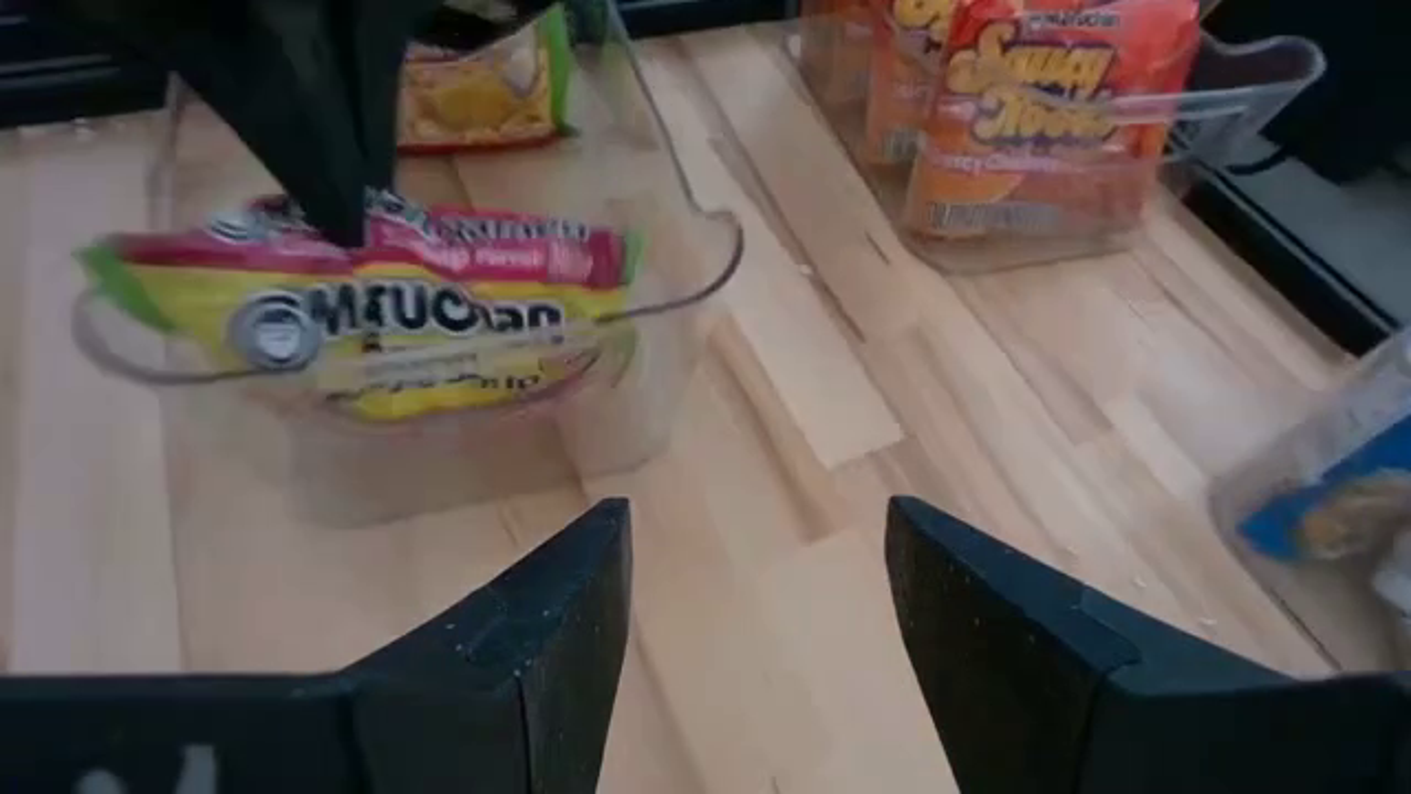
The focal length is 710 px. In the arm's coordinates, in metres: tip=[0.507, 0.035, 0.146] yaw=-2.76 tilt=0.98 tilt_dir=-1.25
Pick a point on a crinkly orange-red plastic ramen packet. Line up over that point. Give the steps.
Crinkly orange-red plastic ramen packet: at (1030, 166)
Going straight down, the gripper lands at: (690, 725)
Gap right in the image ≈ 0.158 m
Gap up in the image ≈ 0.243 m
Image right, in the arm's axes = (cos(yaw), sin(yaw)) = (cos(-2.76), sin(-2.76)) = (-0.928, -0.372)
Image up, in the arm's axes = (-sin(yaw), cos(yaw)) = (0.372, -0.928)
Move = gap right * image right + gap up * image up = 0.158 * (-0.928, -0.372) + 0.243 * (0.372, -0.928) = (-0.056, -0.284) m
Goal = tip + move = (0.507, 0.035) + (-0.056, -0.284) = (0.451, -0.249) m
Length of the move = sqrt((-0.056)^2 + (-0.284)^2) = 0.289 m
Lined up already (within 0.02 m)? 0.289 >= 0.02, so no
